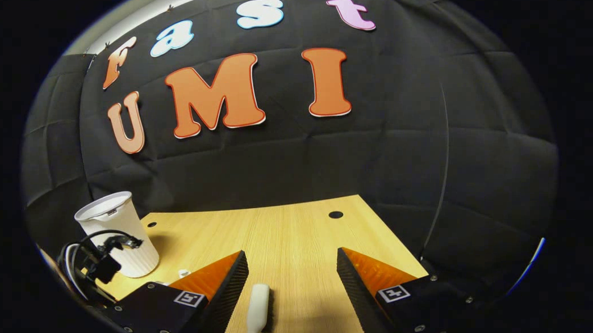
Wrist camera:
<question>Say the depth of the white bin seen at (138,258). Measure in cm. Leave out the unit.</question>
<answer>27.7</answer>
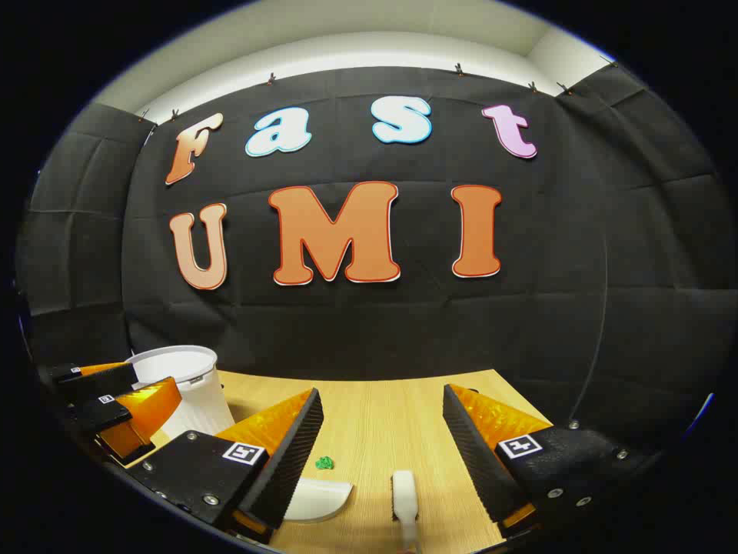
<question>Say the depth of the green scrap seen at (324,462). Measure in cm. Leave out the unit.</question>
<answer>34.6</answer>
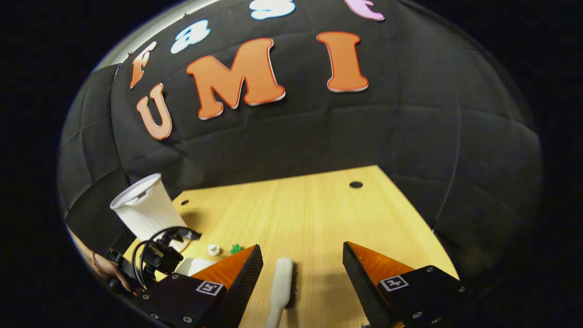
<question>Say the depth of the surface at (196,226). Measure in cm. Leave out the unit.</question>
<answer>48.1</answer>
